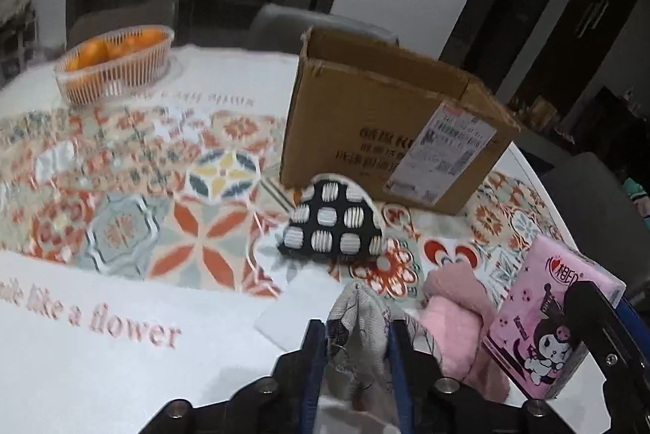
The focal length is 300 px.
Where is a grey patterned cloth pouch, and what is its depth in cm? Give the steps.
Pixel: (336, 222)
Opposite edges: (291, 212), (382, 222)
Size in the image = √((382 - 291)² + (222 - 212)²) = 92 px
Actual size ≈ 8.2 cm
Distance from the camera = focal length · actual size / size in the image = 300 · 8.2 / 92 = 26.7 cm
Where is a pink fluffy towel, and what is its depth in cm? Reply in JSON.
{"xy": [459, 311], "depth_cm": 21.6}
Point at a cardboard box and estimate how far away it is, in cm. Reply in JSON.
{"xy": [372, 106], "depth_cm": 24.8}
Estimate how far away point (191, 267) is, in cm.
24.0
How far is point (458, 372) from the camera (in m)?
0.186
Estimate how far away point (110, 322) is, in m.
0.185
